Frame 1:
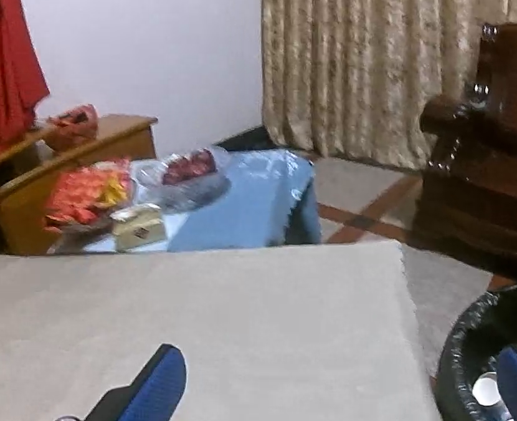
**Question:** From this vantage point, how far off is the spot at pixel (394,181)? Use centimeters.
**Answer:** 217

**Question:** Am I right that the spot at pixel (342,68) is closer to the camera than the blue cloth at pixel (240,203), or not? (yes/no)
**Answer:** no

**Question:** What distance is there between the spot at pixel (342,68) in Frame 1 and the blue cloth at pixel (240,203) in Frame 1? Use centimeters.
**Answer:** 173

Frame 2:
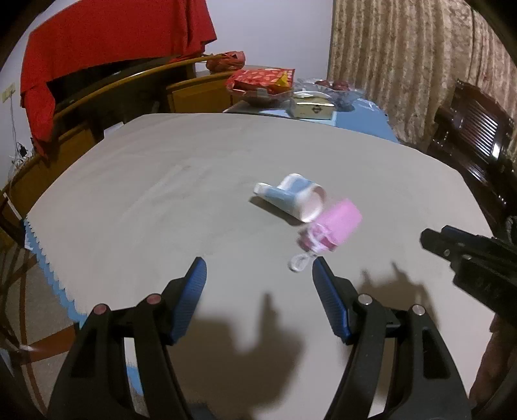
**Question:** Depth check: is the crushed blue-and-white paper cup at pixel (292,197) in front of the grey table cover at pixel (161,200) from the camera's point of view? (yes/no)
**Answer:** yes

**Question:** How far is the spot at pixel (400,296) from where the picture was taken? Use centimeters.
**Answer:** 18

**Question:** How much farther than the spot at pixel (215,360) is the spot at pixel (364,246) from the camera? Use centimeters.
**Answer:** 8

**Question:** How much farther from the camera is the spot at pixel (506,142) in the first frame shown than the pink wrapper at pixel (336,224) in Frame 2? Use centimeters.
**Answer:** 132

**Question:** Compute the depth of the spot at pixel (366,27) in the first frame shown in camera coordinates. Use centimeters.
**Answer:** 212

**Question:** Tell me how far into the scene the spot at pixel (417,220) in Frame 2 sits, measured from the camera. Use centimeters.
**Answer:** 25

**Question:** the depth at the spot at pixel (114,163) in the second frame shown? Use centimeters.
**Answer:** 40

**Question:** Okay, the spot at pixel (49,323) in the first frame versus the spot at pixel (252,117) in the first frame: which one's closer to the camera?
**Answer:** spot at pixel (49,323) in the first frame

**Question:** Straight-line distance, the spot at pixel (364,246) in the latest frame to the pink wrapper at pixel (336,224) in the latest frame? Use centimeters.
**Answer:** 5

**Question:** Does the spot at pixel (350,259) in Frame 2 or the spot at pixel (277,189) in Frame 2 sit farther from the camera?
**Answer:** spot at pixel (277,189) in Frame 2

